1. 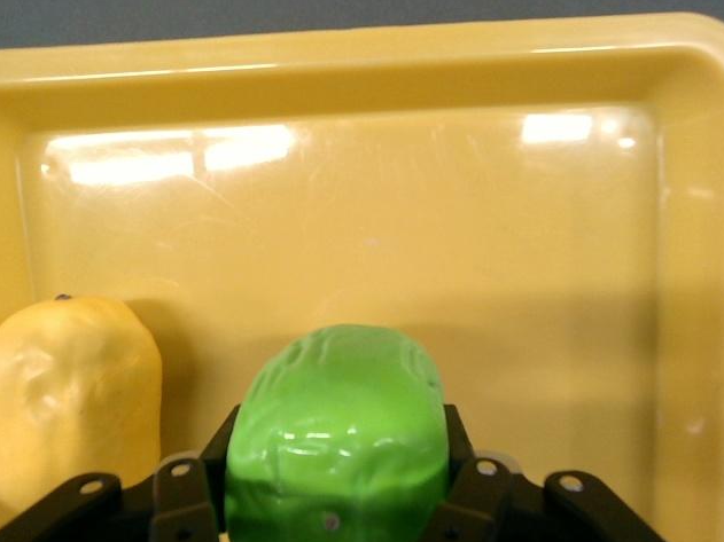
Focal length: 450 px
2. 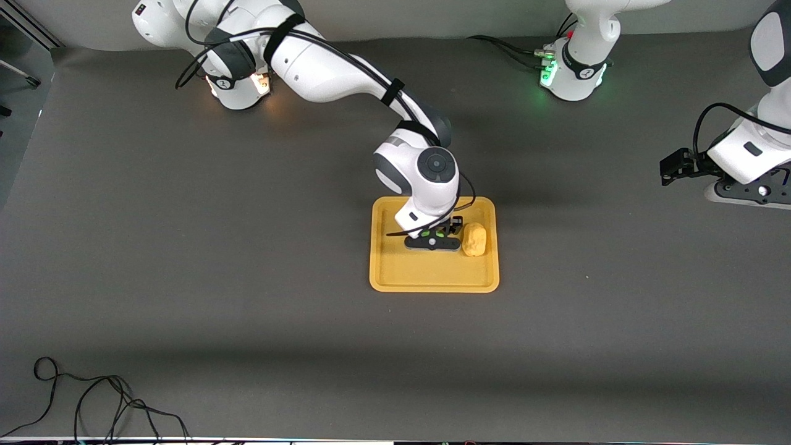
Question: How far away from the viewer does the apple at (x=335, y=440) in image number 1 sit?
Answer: Close to 11.4 centimeters.

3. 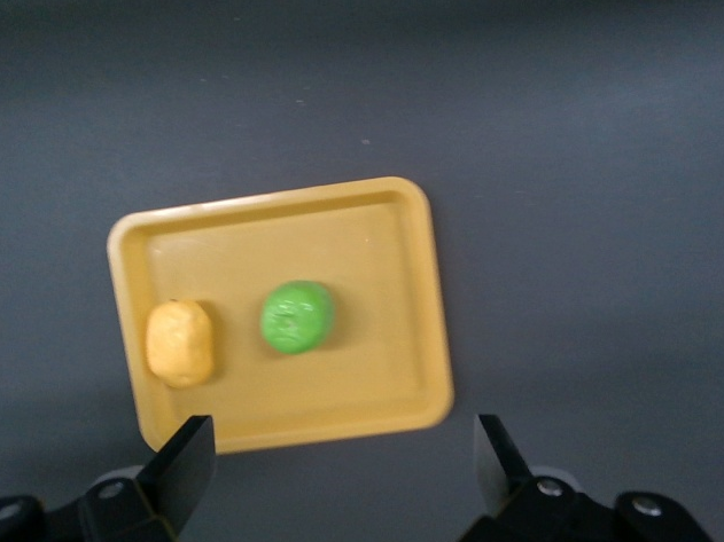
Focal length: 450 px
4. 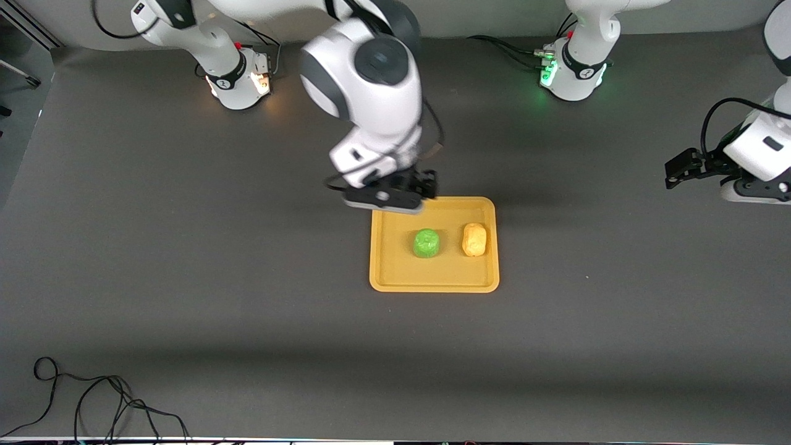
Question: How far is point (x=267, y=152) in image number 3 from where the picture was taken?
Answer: Approximately 47.7 centimeters.

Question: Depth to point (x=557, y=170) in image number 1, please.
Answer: Estimated at 19.8 centimeters.

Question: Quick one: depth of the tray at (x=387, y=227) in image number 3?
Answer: The tray at (x=387, y=227) in image number 3 sits about 47.9 centimeters away.

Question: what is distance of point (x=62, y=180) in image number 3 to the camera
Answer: Looks like 48.2 centimeters.

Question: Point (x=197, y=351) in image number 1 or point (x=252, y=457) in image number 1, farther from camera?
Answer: Point (x=197, y=351) in image number 1 is further away.

